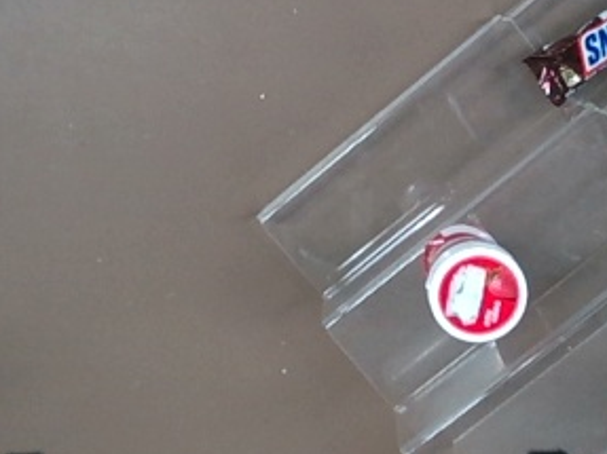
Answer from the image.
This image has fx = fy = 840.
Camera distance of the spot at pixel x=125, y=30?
From the lens, the spot at pixel x=125, y=30 is about 60.4 centimetres away.
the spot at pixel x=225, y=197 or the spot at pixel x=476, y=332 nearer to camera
Out of the spot at pixel x=225, y=197 and the spot at pixel x=476, y=332, closest to the camera is the spot at pixel x=476, y=332.
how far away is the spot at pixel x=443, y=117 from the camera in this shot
The spot at pixel x=443, y=117 lies at roughly 59.4 centimetres from the camera.
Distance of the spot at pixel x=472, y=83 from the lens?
The spot at pixel x=472, y=83 appears at a camera distance of 58.8 centimetres.
